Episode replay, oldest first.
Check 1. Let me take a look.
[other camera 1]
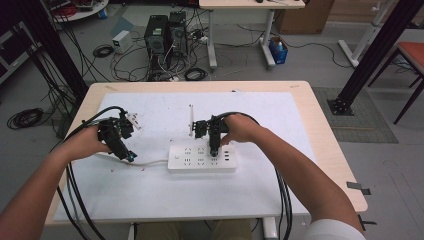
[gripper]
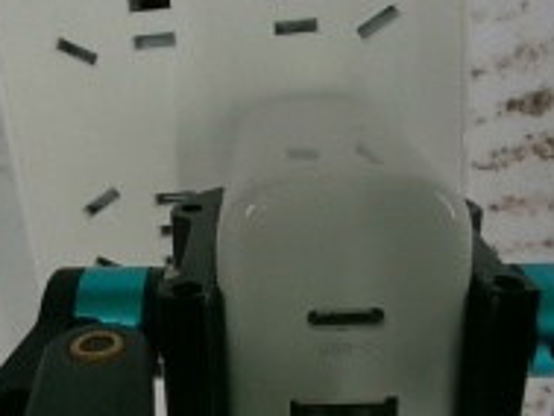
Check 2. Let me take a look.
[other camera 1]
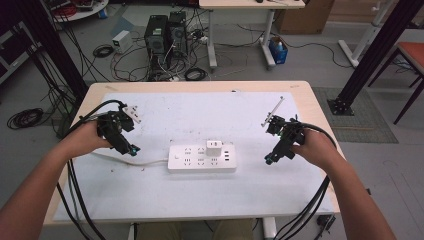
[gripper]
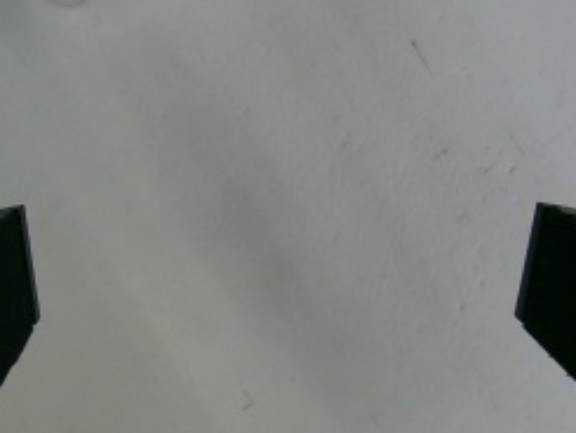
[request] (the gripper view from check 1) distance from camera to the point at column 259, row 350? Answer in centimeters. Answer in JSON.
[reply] {"result_cm": 8}
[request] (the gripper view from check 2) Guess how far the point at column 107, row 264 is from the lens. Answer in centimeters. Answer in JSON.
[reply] {"result_cm": 20}
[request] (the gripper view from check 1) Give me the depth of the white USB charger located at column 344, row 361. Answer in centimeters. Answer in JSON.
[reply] {"result_cm": 8}
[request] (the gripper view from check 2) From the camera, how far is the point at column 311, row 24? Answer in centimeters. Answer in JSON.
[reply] {"result_cm": 20}
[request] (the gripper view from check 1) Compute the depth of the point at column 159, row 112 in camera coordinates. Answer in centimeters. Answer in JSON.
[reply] {"result_cm": 12}
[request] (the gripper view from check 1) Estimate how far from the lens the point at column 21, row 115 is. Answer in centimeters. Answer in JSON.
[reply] {"result_cm": 12}
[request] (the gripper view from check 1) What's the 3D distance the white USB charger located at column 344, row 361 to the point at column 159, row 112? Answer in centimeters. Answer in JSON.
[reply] {"result_cm": 6}
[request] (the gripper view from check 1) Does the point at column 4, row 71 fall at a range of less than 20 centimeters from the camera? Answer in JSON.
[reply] {"result": true}
